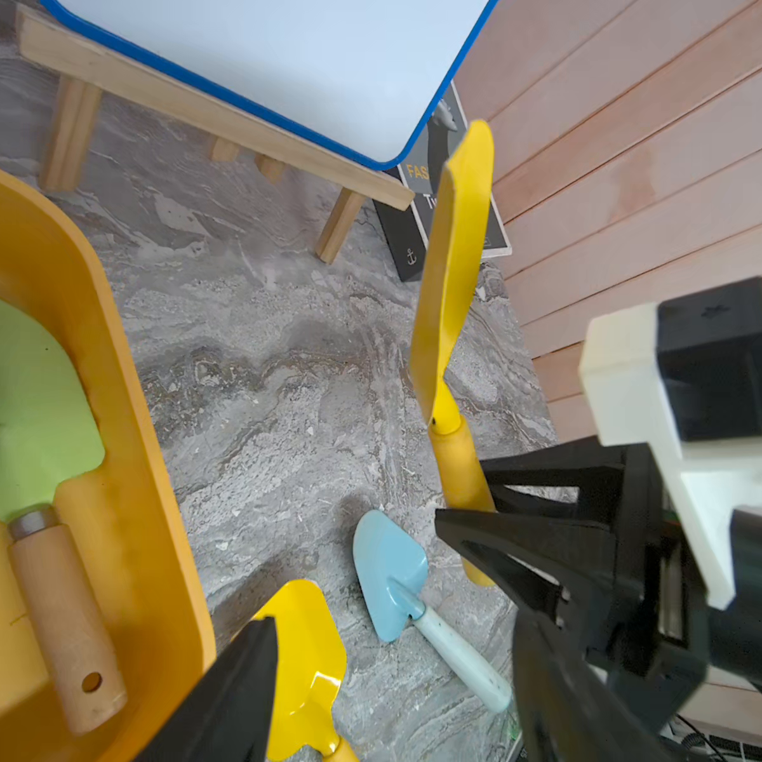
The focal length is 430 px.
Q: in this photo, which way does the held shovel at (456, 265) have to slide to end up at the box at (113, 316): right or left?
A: left
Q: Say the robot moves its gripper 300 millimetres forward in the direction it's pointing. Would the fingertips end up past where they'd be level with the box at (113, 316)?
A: yes
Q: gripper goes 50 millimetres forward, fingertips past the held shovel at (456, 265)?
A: no
